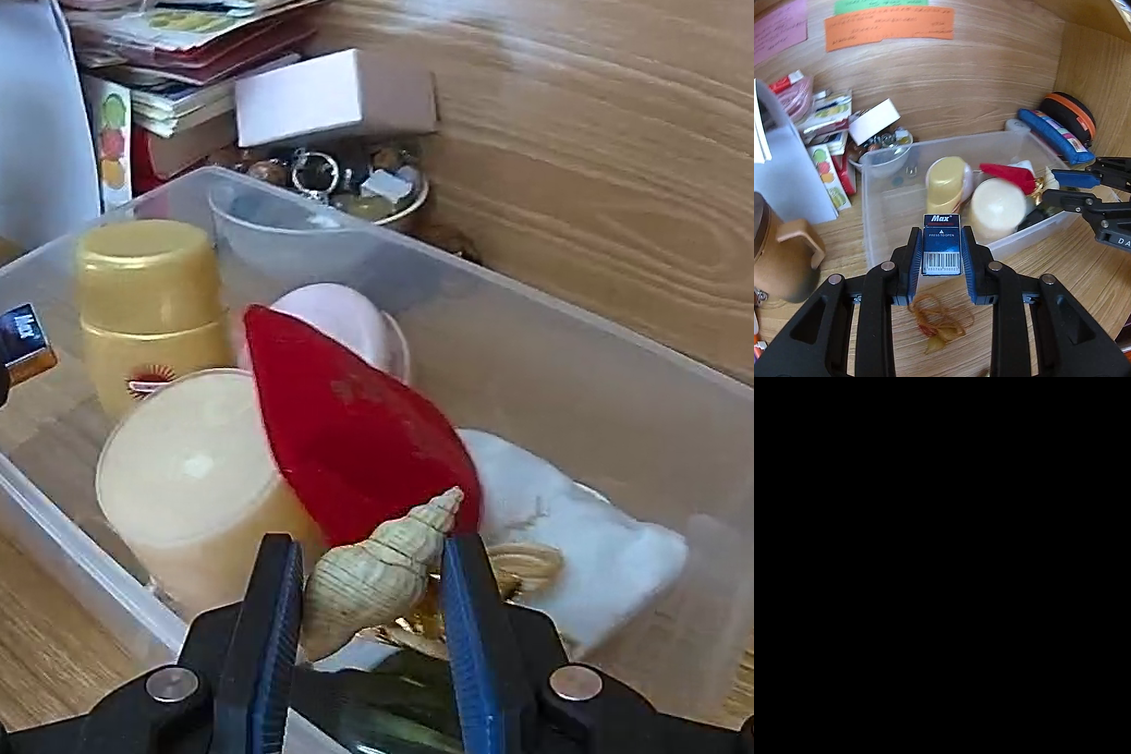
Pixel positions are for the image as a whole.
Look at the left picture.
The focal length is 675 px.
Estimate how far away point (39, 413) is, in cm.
26.7
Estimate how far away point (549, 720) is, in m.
0.072
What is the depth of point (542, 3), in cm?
26.3
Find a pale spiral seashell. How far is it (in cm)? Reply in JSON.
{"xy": [381, 579], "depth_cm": 11.6}
